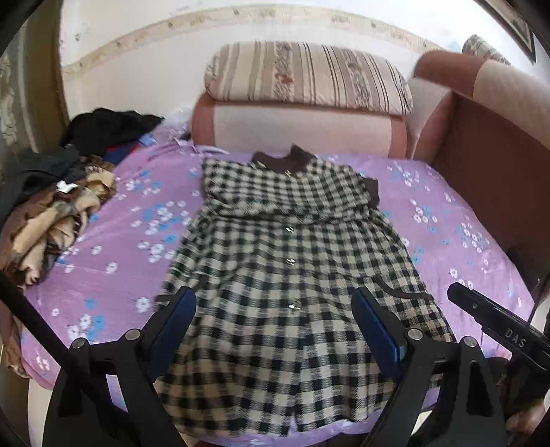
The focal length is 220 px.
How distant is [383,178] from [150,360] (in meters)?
0.666

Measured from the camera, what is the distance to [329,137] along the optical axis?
68.3 centimetres

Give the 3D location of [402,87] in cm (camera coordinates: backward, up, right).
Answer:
(-60.9, 53.1, 49.4)

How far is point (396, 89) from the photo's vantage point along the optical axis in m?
0.606

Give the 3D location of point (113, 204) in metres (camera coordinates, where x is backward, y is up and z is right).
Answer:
(-0.449, 0.052, -0.421)

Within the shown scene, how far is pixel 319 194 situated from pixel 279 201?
0.334 ft

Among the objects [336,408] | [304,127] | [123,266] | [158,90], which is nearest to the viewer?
[336,408]

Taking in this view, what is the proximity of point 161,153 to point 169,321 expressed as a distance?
687 mm

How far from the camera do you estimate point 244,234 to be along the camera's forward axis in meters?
0.368

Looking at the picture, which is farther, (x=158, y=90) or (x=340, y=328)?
(x=158, y=90)

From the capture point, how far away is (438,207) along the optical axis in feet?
1.589

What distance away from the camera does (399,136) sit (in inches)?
27.23

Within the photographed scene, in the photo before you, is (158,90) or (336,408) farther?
(158,90)

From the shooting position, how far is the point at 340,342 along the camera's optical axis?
214 mm

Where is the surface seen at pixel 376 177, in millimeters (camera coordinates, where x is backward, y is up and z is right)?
(-582, 138, 301)

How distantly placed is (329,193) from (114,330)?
481 mm

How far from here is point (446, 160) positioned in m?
0.646

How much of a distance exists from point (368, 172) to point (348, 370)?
1.823ft

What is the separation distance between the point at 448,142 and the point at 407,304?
2.536 feet

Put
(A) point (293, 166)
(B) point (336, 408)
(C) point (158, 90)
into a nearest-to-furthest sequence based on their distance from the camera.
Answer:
(B) point (336, 408) → (A) point (293, 166) → (C) point (158, 90)

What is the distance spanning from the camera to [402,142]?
0.705 metres

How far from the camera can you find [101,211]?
426 mm

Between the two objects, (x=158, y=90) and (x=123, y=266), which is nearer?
(x=123, y=266)
